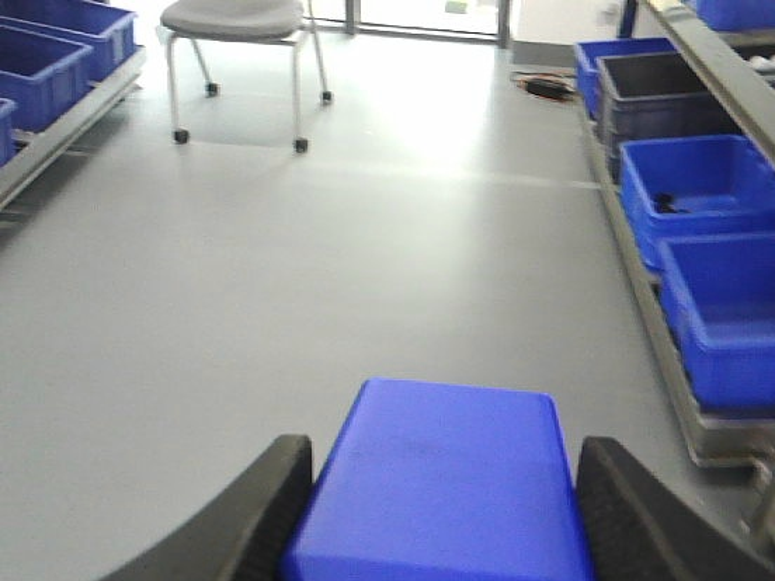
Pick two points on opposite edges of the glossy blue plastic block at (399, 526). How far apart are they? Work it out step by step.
Physical span ≈ 4.3 cm
Edge pixels: (301, 526), (581, 526)
Apparent span = 581 − 301 = 280 px
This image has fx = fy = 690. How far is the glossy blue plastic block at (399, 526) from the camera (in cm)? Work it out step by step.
Depth = focal length × physical span ÷ apparent span = 690 × 4.3 ÷ 280 = 10.6 cm
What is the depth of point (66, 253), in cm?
194.5
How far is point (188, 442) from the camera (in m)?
1.425
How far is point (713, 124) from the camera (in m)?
1.955
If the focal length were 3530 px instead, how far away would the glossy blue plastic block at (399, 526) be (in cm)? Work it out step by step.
Depth = focal length × physical span ÷ apparent span = 3530 × 4.3 ÷ 280 = 54.2 cm
